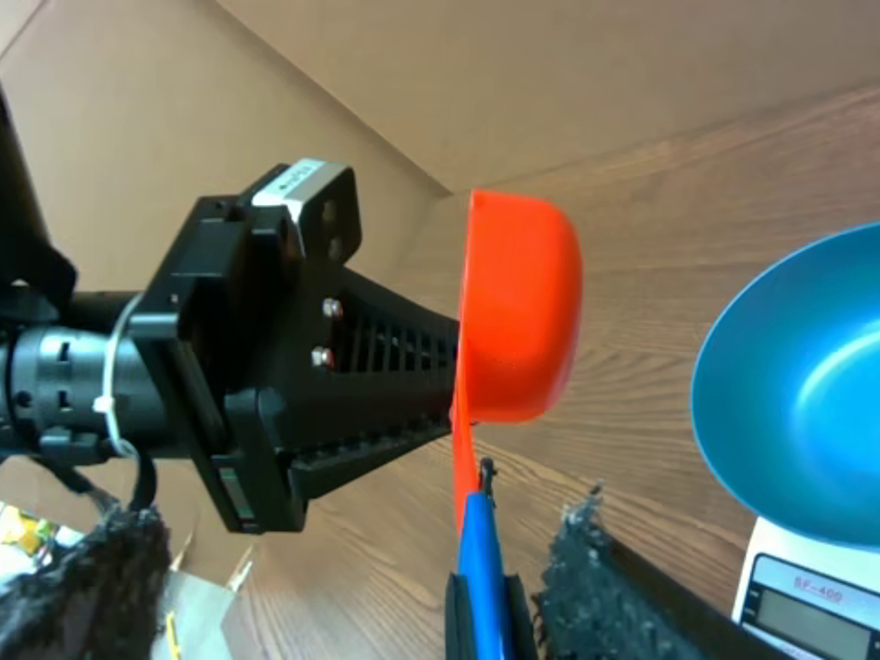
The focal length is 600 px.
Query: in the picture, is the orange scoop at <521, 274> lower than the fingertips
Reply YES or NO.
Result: NO.
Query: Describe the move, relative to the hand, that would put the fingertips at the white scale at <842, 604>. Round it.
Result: The TCP reaches the white scale at <842, 604> after a tool-frame translation of 10 inches to the right, 7 inches down and 6 inches forward.
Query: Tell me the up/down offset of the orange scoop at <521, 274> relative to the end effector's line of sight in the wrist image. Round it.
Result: In the tool frame, the up-or-down offset from the tool line to the orange scoop at <521, 274> is 1 inch up.
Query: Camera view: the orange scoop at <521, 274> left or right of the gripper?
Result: Horizontally, the orange scoop at <521, 274> is offset from the gripper to the right.
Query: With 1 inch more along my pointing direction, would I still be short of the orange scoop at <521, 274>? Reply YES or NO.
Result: YES
